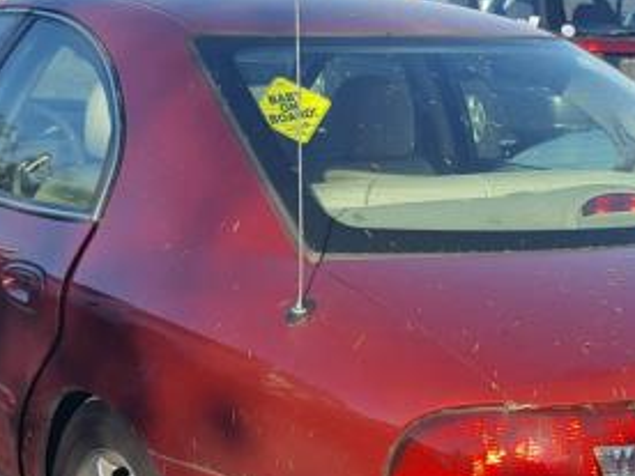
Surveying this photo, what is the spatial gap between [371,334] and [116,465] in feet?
2.94

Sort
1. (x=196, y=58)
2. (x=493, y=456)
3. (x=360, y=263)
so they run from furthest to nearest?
1. (x=196, y=58)
2. (x=360, y=263)
3. (x=493, y=456)

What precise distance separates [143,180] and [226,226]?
0.32m

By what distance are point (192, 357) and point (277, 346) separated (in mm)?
230

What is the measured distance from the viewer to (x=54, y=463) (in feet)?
11.0

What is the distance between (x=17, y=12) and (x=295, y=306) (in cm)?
181

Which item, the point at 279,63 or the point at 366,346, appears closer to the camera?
the point at 366,346

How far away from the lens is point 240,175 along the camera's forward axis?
296cm

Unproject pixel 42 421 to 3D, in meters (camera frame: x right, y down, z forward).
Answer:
(-0.64, 0.43, 3.34)

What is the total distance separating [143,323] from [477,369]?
2.64 ft

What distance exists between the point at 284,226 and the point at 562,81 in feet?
3.89

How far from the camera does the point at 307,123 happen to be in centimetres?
312

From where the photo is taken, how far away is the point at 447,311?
255 centimetres

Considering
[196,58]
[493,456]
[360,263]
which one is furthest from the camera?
[196,58]

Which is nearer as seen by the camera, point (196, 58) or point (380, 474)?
point (380, 474)

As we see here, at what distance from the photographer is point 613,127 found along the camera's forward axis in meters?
3.60

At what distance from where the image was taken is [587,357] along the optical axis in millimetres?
2407

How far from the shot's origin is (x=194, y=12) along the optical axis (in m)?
3.54

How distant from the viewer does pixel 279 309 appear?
267cm

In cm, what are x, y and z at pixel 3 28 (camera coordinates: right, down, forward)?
(-88, -59, 413)

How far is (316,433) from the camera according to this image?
2.51 metres

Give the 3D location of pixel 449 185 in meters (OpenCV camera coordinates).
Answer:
(0.30, -0.12, 3.22)

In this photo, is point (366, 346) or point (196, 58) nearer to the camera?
point (366, 346)
